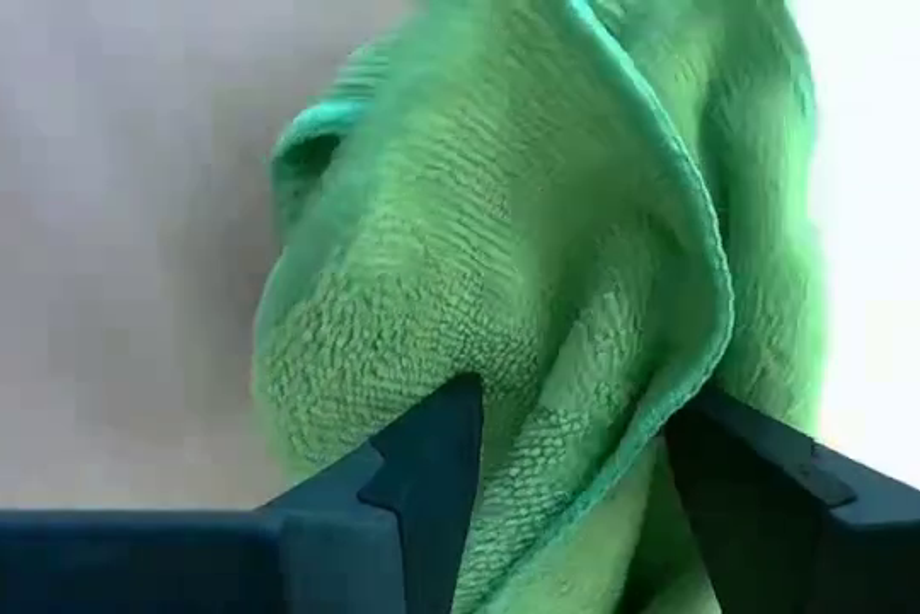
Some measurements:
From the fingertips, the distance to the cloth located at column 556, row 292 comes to 0.024 m.
